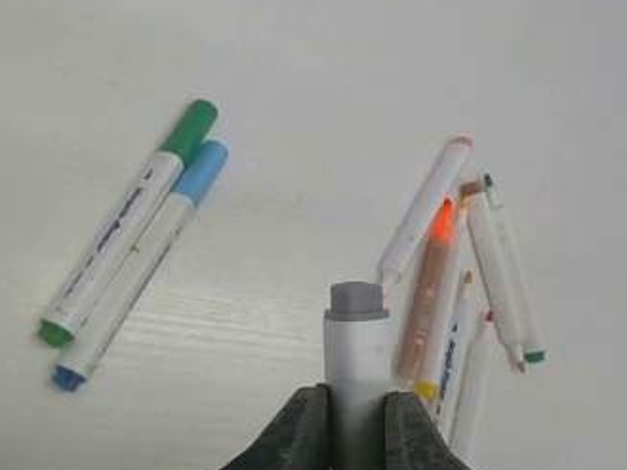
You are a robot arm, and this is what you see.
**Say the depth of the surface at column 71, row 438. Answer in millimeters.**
297

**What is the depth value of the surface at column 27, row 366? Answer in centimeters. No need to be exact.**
29

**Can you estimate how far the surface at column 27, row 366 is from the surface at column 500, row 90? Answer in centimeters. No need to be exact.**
30

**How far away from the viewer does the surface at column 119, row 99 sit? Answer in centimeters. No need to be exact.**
33

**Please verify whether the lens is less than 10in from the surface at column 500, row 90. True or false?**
false

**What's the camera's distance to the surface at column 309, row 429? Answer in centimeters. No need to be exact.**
12

